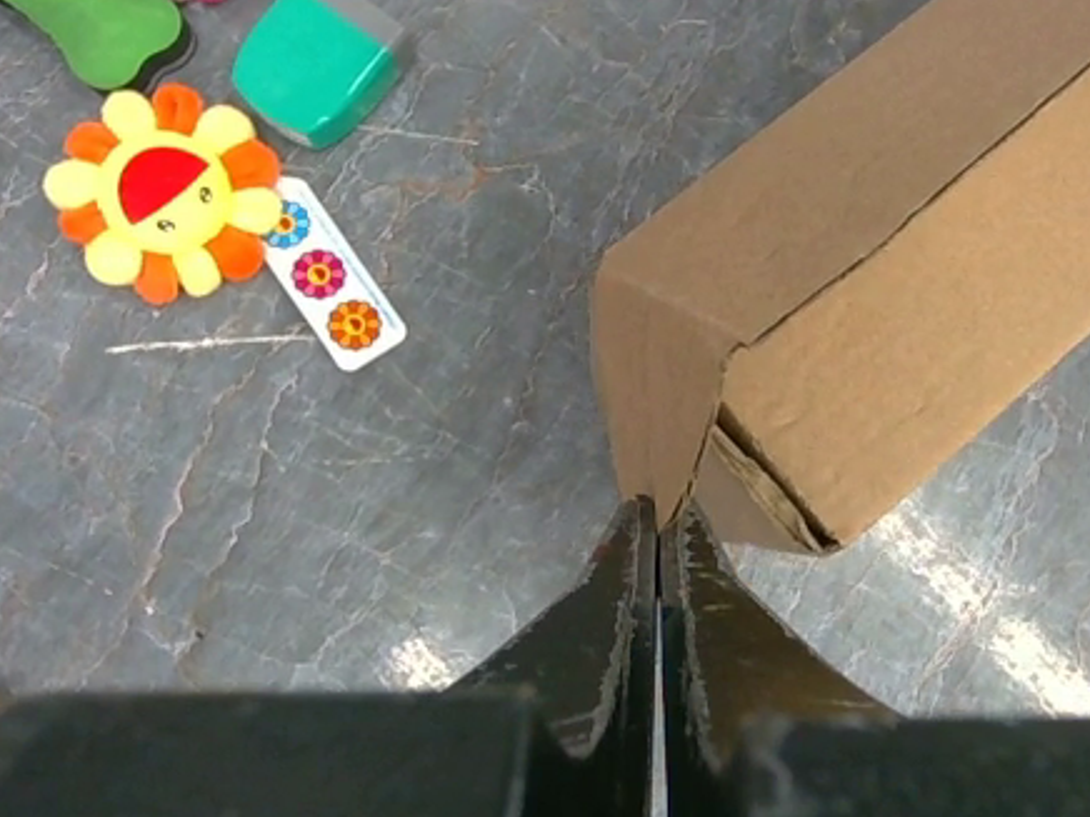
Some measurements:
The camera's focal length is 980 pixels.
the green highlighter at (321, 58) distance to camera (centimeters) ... 32.5
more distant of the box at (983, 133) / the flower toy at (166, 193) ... flower toy
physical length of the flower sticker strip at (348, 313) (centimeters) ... 6.0
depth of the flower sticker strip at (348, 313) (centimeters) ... 33.4
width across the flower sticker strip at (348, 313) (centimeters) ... 2.5
